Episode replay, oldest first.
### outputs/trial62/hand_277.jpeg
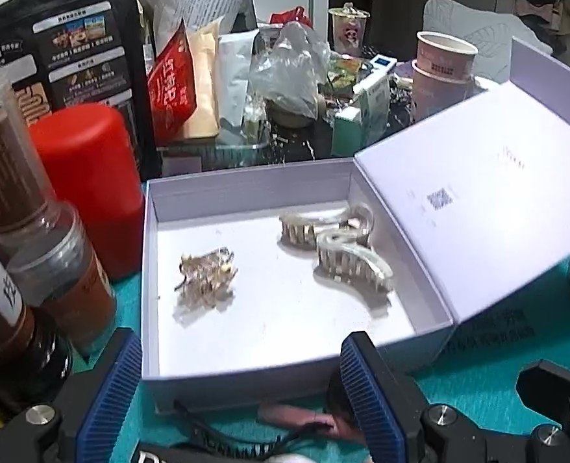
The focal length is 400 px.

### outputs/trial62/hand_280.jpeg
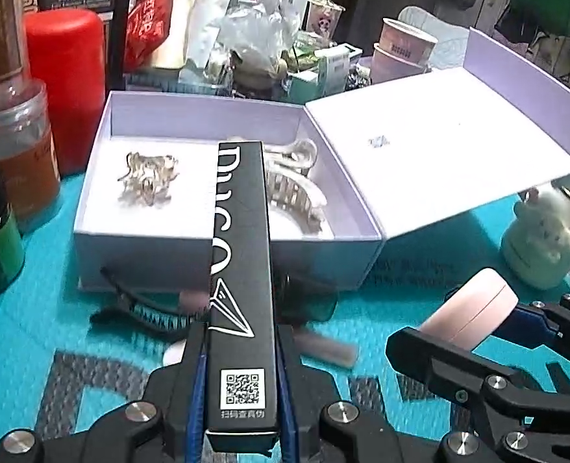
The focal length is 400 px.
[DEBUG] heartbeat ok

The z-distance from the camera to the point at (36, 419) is 18.0 cm.
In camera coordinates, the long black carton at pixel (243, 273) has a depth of 11.7 cm.
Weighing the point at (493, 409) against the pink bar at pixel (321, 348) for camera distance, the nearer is the point at (493, 409).
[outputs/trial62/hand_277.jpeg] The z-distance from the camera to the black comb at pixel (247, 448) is 24.6 cm.
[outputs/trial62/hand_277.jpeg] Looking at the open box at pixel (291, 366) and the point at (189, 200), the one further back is the point at (189, 200).
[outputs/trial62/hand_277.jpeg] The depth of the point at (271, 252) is 39.1 cm.
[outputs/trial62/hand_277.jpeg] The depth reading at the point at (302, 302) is 34.7 cm.
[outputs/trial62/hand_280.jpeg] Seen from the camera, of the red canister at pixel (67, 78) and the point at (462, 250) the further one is the point at (462, 250).
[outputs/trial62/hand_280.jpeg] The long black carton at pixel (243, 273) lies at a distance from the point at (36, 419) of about 17.4 cm.
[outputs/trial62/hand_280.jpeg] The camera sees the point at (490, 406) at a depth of 10.6 cm.
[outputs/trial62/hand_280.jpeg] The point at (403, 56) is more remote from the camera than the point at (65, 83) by 21.7 cm.
